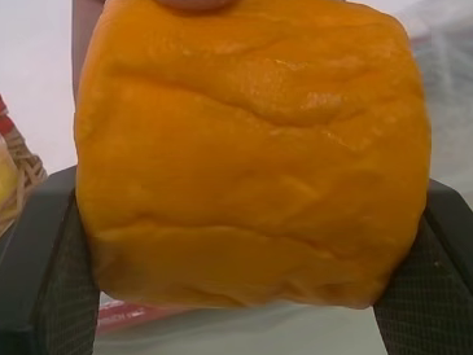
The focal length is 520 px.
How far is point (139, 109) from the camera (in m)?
0.073
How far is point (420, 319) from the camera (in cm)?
7.3
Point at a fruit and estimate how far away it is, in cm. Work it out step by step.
Pixel: (253, 134)
Endpoints: (77, 147), (429, 147)
Apparent size = 429 - 77 = 352 px
Real size ≈ 5.1 cm
Depth = focal length * real size / apparent size = 520 * 5.1 / 352 = 7.5 cm
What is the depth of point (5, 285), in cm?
6.4
